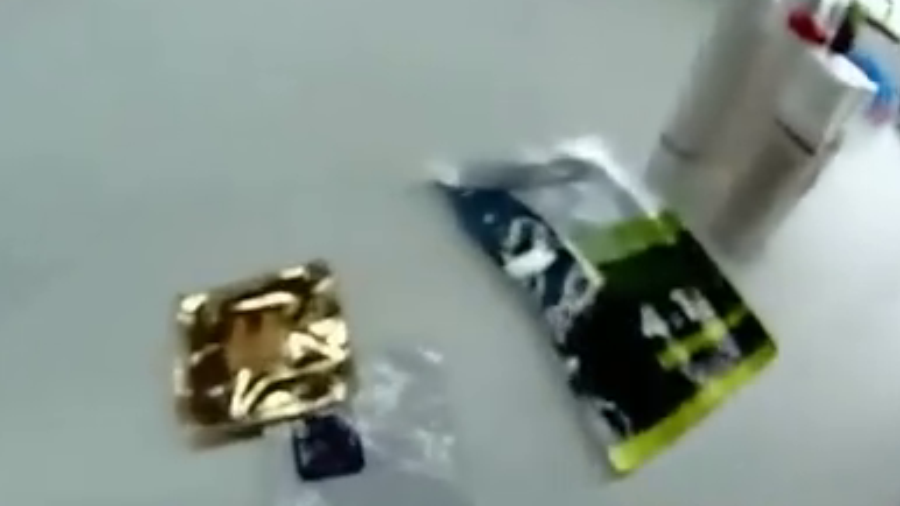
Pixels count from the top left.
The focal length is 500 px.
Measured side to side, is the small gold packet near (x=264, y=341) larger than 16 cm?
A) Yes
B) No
B)
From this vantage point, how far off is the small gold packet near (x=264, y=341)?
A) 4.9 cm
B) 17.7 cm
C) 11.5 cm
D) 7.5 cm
B)
